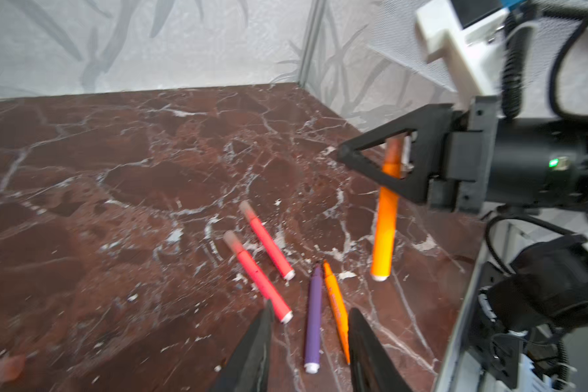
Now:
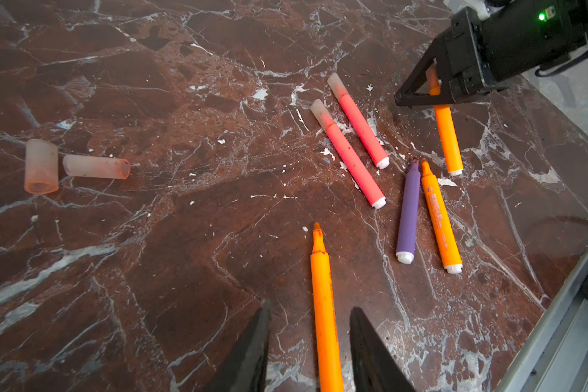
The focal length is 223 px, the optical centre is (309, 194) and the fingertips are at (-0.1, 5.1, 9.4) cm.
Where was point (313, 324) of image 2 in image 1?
out of view
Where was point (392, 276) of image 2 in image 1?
[302, 390]
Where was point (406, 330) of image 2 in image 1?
out of view
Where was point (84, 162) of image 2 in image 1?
out of view
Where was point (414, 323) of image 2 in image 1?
out of view
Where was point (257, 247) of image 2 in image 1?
out of view
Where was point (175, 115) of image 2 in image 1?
[83, 282]
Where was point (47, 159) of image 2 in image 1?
out of view
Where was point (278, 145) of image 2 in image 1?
[191, 284]
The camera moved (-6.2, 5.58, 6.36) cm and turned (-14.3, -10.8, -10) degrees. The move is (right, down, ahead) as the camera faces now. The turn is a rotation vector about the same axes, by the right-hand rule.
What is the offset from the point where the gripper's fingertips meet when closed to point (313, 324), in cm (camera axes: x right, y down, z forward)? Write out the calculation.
Match in image 1: out of view, so can't triangulate
Depth: about 16.8 cm
Right of the camera: about 0.3 cm
Down from the camera: about 9.2 cm
From the fingertips = (right, down, depth) - fingertips = (0.3, 9.2, 16.8) - (-0.1, 5.1, 9.4) = (0.4, 4.1, 7.4) cm
Would closing now pinch that exact spot? no
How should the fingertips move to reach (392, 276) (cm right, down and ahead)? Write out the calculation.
Match in image 1: (302, 390)
Lens distortion: small
With the camera's turn undone = (302, 390) rotated by (14.3, 10.8, 10) degrees = (318, 308)
Parallax in x = 318 - 392 = -74 px
Pixels from centre = 318 - 309 = 9 px
Depth = (focal length * move right - pixels from centre * move ahead) / parallax = (223 * (-6.2) - 9 * 6.36) / (-74) = (-1382.6 - 57.24) / (-74) = -1439.84 / (-74) = 19.5 cm
Right of the camera: about 7.2 cm
Down from the camera: about 6.8 cm
From the fingertips = (right, down, depth) - fingertips = (7.2, 6.8, 19.5) - (-0.1, 5.1, 9.4) = (7.3, 1.7, 10.1) cm
Would closing now pinch that exact spot? no
